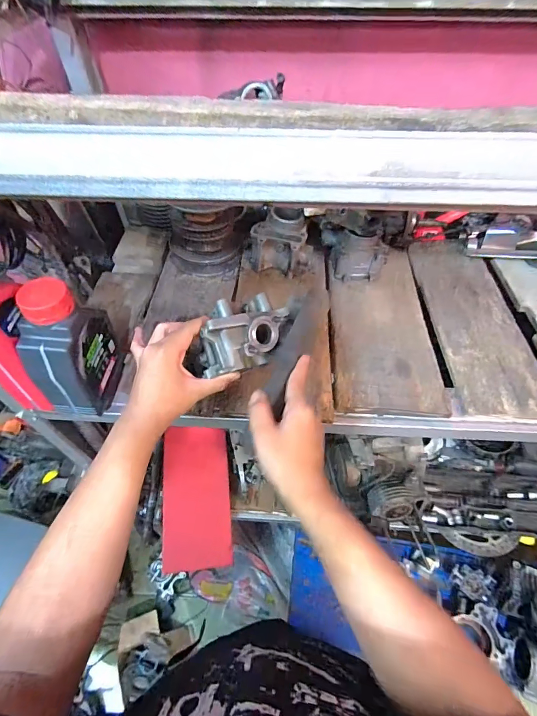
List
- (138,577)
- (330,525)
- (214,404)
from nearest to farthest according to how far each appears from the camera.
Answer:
1. (330,525)
2. (214,404)
3. (138,577)

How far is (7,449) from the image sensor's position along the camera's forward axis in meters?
1.434

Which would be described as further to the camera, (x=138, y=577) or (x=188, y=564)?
(x=138, y=577)

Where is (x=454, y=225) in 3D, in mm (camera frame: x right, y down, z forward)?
(401, -286, 792)

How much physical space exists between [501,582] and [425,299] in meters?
0.719

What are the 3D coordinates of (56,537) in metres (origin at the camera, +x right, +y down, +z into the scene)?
(-0.204, 0.172, 0.354)

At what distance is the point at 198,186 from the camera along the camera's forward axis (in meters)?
0.239

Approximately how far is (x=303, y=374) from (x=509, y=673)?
870 millimetres

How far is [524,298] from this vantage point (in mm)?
702

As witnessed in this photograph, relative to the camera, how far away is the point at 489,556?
0.930 meters

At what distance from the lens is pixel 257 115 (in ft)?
0.788

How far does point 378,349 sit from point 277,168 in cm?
43.1

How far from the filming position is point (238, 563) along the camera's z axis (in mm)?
1129

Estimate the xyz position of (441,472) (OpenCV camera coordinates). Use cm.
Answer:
(48.7, 32.1, 103.4)

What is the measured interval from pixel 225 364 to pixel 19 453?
1.408 m

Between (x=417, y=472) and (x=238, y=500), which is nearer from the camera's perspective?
(x=417, y=472)

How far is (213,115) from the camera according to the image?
0.243m

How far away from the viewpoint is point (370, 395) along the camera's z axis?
553 millimetres

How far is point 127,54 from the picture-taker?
671 mm

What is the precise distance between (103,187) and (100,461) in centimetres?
27.5

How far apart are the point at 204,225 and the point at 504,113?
19.82 inches

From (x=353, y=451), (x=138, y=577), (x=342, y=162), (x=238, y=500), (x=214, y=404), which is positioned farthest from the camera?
(x=138, y=577)

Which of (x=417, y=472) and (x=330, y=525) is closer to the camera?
(x=330, y=525)
